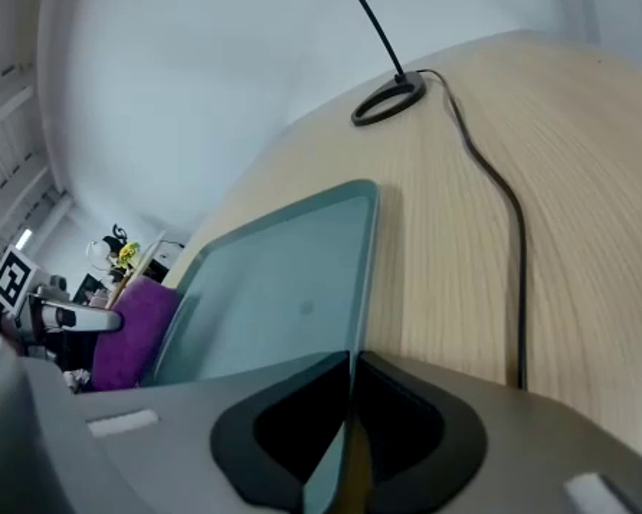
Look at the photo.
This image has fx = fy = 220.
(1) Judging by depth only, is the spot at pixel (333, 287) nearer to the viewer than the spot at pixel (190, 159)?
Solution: Yes
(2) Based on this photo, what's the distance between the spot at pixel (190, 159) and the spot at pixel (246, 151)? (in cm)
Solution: 42.6
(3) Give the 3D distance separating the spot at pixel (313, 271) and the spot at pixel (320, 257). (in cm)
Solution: 1.3
